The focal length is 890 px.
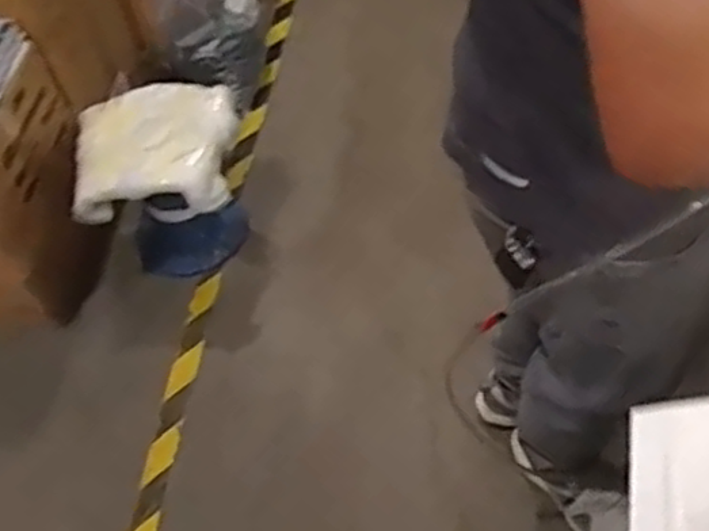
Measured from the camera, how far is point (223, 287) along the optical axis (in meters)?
1.788

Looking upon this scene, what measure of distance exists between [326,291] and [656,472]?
1.342m

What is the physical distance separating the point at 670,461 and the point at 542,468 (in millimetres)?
963

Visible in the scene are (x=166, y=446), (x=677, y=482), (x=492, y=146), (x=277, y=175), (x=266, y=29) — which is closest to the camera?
(x=677, y=482)

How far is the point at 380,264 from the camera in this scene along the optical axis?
5.578ft

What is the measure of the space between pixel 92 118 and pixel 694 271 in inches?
49.11

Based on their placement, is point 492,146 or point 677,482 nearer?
point 677,482

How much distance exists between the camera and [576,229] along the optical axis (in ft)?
2.485

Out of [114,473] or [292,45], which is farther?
[292,45]

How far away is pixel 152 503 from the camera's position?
5.040 feet

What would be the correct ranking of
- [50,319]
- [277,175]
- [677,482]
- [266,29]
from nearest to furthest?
1. [677,482]
2. [50,319]
3. [277,175]
4. [266,29]

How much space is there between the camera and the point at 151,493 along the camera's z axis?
154.2cm

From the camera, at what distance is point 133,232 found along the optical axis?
6.177ft

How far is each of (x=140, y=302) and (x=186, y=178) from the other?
0.345 metres

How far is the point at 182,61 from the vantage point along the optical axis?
2037 millimetres

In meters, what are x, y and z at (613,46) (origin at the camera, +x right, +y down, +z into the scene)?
(0.141, -0.119, 0.474)

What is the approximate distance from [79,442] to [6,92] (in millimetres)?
753

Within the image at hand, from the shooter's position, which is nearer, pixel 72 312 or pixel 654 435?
pixel 654 435

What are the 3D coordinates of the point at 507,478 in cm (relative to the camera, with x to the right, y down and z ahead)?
(25.4, 35.2, 148.6)

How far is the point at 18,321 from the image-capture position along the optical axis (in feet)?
5.802

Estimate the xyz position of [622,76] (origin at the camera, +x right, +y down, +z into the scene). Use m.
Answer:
(0.148, -0.104, 0.481)

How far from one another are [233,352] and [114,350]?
262 millimetres

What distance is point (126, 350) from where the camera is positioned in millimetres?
1827
